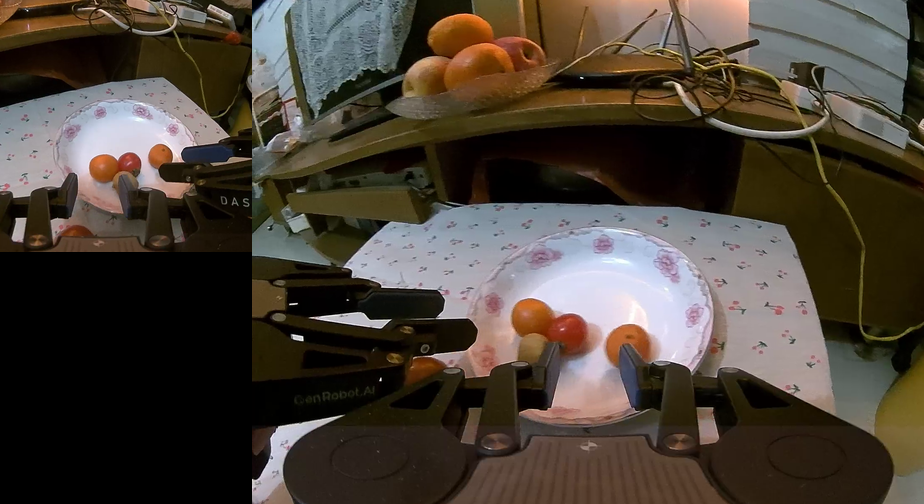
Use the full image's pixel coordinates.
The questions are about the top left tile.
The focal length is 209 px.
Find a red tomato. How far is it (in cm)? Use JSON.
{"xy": [129, 162], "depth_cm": 23.6}
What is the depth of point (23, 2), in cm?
37.2
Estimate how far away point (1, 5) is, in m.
0.293
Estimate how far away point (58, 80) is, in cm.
40.6
